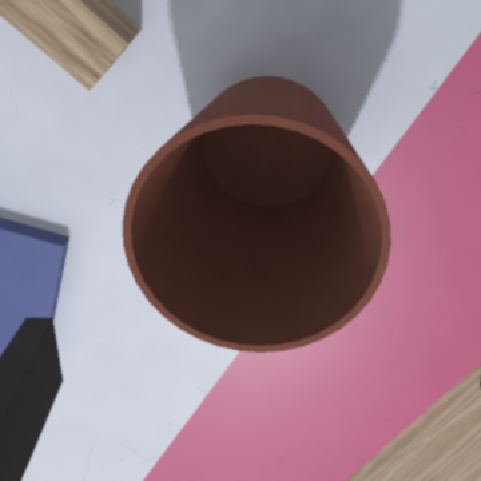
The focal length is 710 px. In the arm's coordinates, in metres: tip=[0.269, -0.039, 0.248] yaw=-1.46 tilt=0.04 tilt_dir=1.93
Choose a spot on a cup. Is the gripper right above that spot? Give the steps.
Cup: pixel (258, 222)
Where the gripper would land: (285, 141)
Offset right in the picture ~ -0.011 m
Offset up in the picture ~ -0.034 m
Picture right, in the arm's axes = (cos(yaw), sin(yaw)) = (cos(-1.46), sin(-1.46)) = (0.111, -0.994)
Picture up, in the arm's axes = (-sin(yaw), cos(yaw)) = (0.994, 0.111)
Move = offset right * picture right + offset up * picture up = -0.011 * (0.111, -0.994) + (-0.034) * (0.994, 0.111) = (-0.035, 0.007) m
Goal = tip + move = (0.269, -0.039) + (-0.035, 0.007) = (0.234, -0.032) m
Distance to move = sqrt((-0.035)**2 + 0.007**2) = 0.036 m
Lined up (within 0.02 m)? 0.036 >= 0.02, so no
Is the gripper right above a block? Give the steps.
Block: pixel (72, 32)
Where the gripper would land: (285, 141)
Offset right in the picture ~ -0.082 m
Offset up in the picture ~ 0.051 m
Picture right, in the arm's axes = (cos(yaw), sin(yaw)) = (cos(-1.46), sin(-1.46)) = (0.111, -0.994)
Picture up, in the arm's axes = (-sin(yaw), cos(yaw)) = (0.994, 0.111)
Move = offset right * picture right + offset up * picture up = -0.082 * (0.111, -0.994) + 0.051 * (0.994, 0.111) = (0.042, 0.087) m
Goal = tip + move = (0.269, -0.039) + (0.042, 0.087) = (0.311, 0.048) m
Distance to move = sqrt(0.042**2 + 0.087**2) = 0.097 m
Lined up (within 0.02 m)? 0.097 >= 0.02, so no
